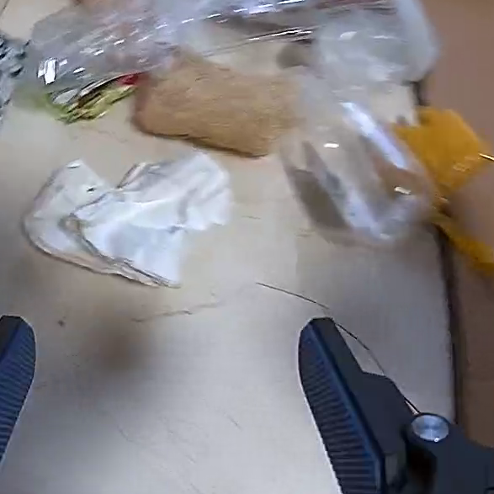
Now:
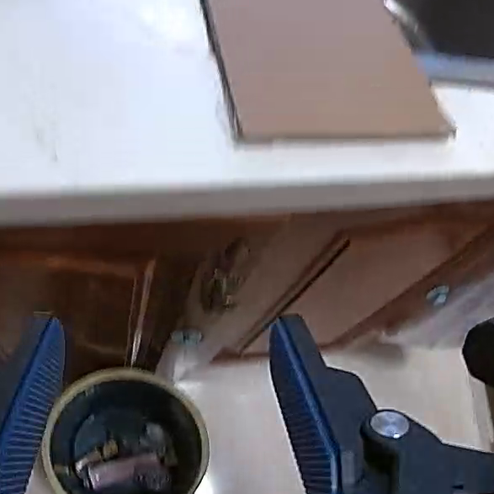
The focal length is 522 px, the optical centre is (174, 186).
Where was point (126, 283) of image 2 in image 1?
out of view
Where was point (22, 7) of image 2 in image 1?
[227, 311]
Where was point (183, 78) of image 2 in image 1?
hidden
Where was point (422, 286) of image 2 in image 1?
out of view
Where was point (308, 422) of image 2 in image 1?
on the gripper
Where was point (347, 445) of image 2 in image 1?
on the gripper
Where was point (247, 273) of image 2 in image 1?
out of view
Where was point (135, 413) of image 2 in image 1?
out of view
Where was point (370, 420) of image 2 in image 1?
on the gripper
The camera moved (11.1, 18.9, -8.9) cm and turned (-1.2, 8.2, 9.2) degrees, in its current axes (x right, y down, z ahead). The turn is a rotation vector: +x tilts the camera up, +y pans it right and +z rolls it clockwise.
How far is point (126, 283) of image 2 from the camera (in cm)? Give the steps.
In image 1: out of view, so can't triangulate
Depth by eye ≈ 43.2 cm
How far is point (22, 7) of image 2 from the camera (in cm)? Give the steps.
In image 1: (227, 311)
Lens distortion: too large to triangulate
Depth by eye ≈ 35.7 cm
